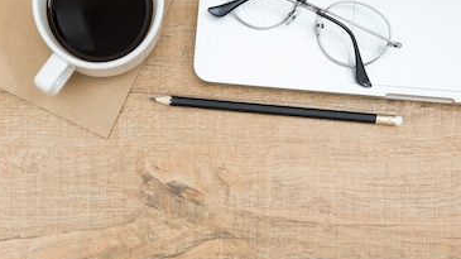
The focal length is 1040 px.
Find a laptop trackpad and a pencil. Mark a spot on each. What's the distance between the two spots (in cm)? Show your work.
Laptop trackpad: at (437, 34), depth: about 76.9 cm
Pencil: at (279, 110), depth: about 77.2 cm
Difference in the image plane: about 12.8 cm
Depth difference = 77.2 - 76.9 = 0.3 cm
Total distance = sqrt(difference in the image plane^2 + depth difference^2) = sqrt(12.8^2 + 0.3^2) = 12.8 cm
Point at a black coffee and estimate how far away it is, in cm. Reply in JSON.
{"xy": [100, 8], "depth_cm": 75.3}
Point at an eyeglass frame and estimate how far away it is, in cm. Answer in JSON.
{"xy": [313, 9], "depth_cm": 76.1}
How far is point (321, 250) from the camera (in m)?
0.778
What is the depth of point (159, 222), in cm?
78.0
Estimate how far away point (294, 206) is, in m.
0.779
